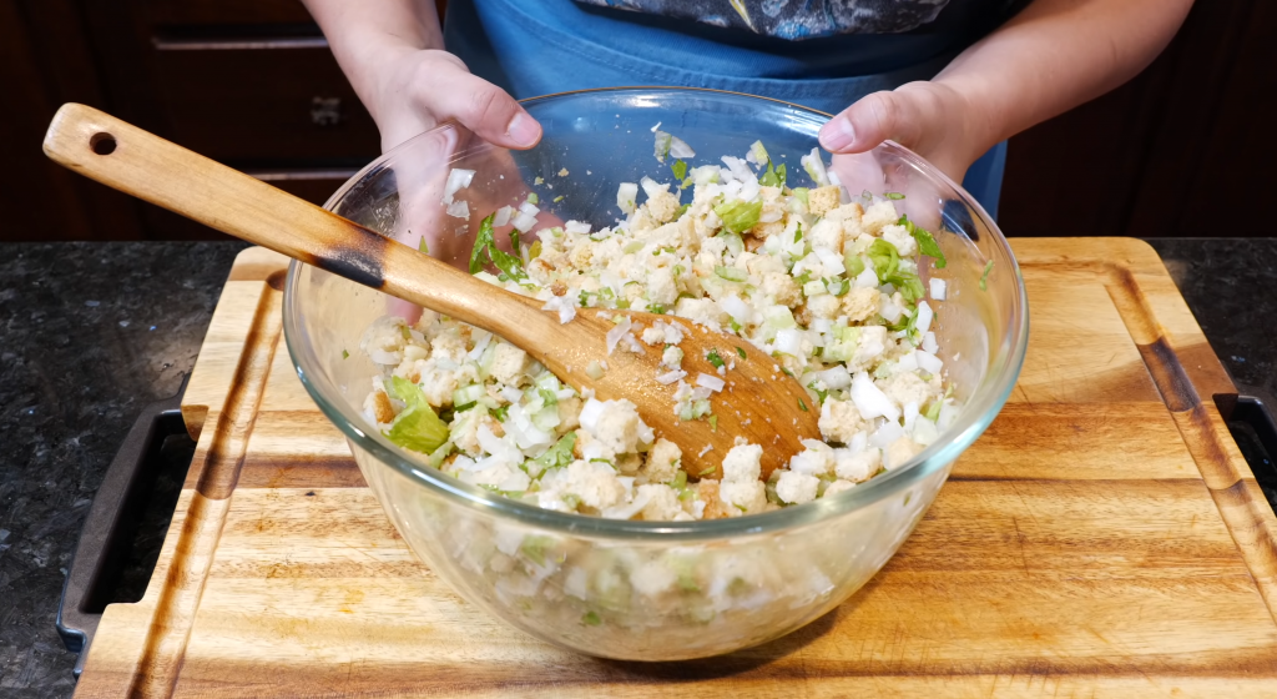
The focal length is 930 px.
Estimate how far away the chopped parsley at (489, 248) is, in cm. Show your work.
Edge pixels: (486, 217), (526, 277)
Real size ≈ 3.9 cm
Size in the image = √((526 − 486)² + (277 − 217)²) = 72 px
Depth = focal length × real size ÷ size in the image = 930 × 3.9 ÷ 72 = 50.4 cm
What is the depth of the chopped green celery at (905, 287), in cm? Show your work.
Edge pixels: (894, 273), (922, 297)
Real size ≈ 1.8 cm
Size in the image = √((922 − 894)² + (297 − 273)²) = 37 px
Depth = focal length × real size ÷ size in the image = 930 × 1.8 ÷ 37 = 45.2 cm
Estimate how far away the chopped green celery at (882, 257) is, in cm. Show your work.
Edge pixels: (873, 241), (893, 279)
Real size ≈ 2.1 cm
Size in the image = √((893 − 873)² + (279 − 241)²) = 43 px
Depth = focal length × real size ÷ size in the image = 930 × 2.1 ÷ 43 = 45.4 cm
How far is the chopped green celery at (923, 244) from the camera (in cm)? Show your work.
Edge pixels: (904, 215), (944, 267)
Real size ≈ 3.3 cm
Size in the image = √((944 − 904)² + (267 − 215)²) = 66 px
Depth = focal length × real size ÷ size in the image = 930 × 3.3 ÷ 66 = 46.5 cm
